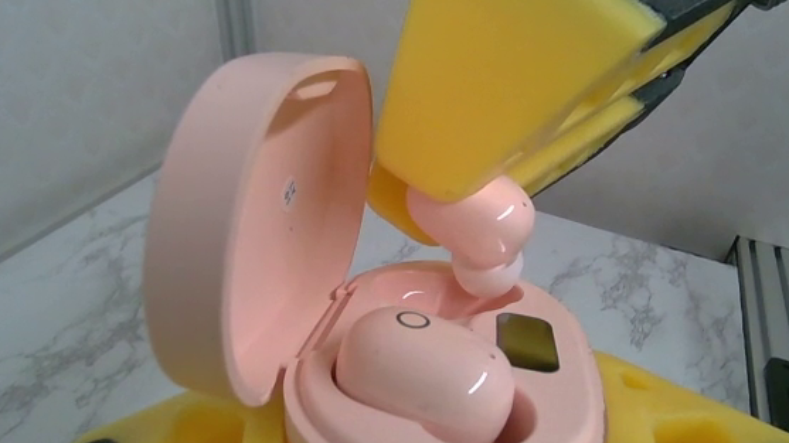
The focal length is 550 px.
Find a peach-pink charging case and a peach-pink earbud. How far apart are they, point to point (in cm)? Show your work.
Peach-pink charging case: pixel (261, 196), depth ≈ 6.7 cm
Peach-pink earbud: pixel (414, 365), depth ≈ 5.8 cm
Gap in the image plane ≈ 2.6 cm
Depth gap = 6.7 − 5.8 = 0.9 cm
Distance = √(gap in the image plane² + depth gap²) = √(2.6² + 0.9²) = 2.8 cm
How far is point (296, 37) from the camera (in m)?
0.780
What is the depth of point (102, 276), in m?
0.535
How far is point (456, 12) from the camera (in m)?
0.071
